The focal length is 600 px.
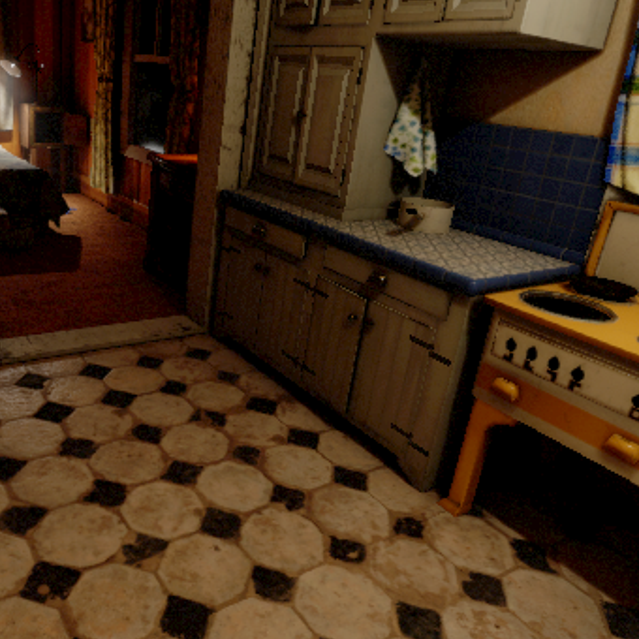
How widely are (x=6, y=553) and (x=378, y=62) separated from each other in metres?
2.18

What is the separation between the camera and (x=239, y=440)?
7.80ft

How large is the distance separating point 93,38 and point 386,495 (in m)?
5.34

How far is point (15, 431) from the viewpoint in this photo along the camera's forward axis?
214 cm

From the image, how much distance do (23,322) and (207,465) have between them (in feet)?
5.05

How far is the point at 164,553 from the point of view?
1.75m

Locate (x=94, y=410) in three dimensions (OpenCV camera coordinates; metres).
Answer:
(-0.93, 0.38, 2.37)

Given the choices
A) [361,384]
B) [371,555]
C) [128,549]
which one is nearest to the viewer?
[128,549]

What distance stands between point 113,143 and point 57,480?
433 centimetres

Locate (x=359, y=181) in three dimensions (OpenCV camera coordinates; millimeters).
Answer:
(151, -589, 2597)

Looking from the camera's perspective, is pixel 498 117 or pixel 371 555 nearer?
pixel 371 555

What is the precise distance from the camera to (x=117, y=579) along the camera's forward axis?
5.33ft

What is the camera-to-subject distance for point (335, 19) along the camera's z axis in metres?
2.49

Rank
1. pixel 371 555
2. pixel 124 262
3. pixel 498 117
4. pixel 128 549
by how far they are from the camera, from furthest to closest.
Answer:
1. pixel 124 262
2. pixel 498 117
3. pixel 371 555
4. pixel 128 549

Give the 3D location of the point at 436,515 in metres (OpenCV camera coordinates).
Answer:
(0.38, 0.67, 2.19)

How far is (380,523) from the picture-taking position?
2.09 meters

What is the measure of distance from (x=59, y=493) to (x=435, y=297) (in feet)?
4.62

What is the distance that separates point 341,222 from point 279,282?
1.33 ft

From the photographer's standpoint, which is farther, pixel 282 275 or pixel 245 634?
pixel 282 275

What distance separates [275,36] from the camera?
2787 millimetres

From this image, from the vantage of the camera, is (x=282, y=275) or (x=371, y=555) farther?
(x=282, y=275)

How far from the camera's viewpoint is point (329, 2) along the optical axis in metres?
2.52

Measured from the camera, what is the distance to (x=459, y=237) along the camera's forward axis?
102 inches
